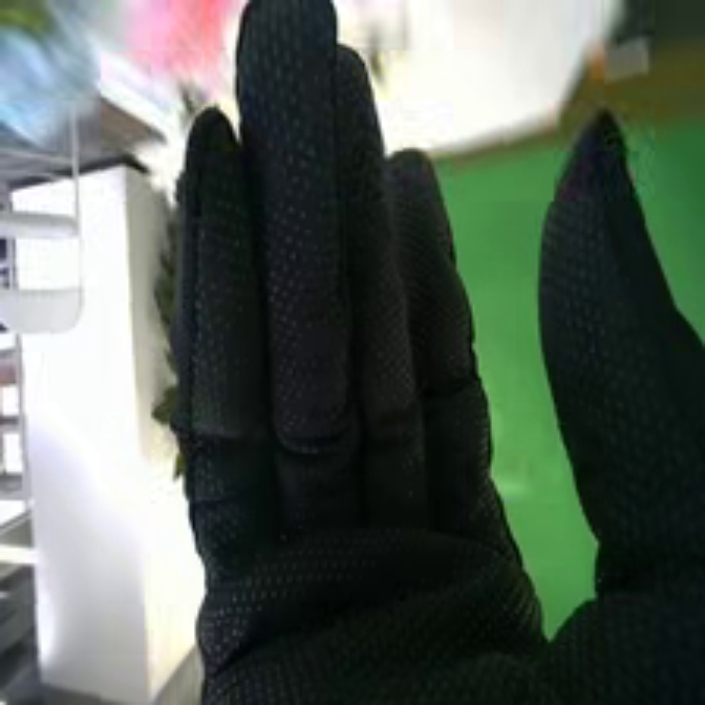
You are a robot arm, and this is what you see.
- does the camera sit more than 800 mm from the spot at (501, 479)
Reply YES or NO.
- YES
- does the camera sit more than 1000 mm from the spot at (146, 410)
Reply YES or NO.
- YES
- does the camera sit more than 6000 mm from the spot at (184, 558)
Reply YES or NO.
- NO
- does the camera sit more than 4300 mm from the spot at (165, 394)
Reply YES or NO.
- NO
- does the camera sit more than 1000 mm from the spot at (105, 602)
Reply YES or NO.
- YES
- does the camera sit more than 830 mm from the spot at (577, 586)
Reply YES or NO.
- YES
